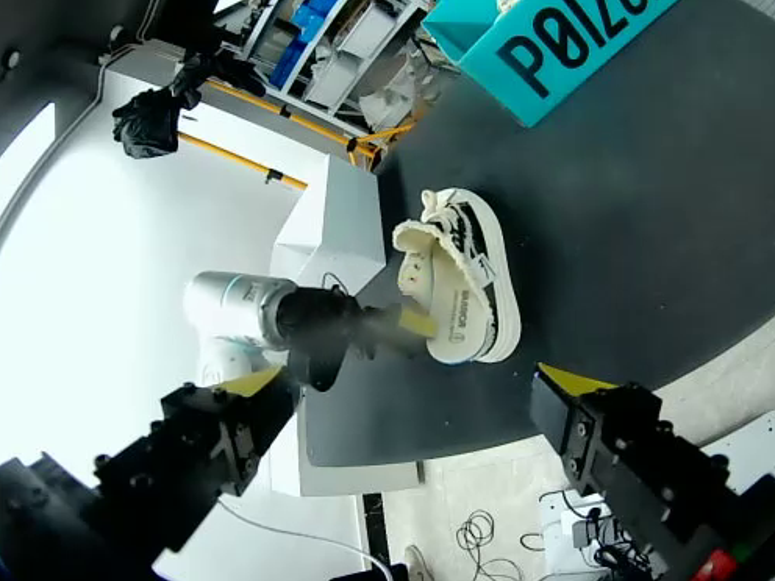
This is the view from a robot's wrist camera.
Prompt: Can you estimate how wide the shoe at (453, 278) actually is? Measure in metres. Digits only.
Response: 0.129

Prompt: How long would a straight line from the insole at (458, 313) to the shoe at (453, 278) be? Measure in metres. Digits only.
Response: 0.043

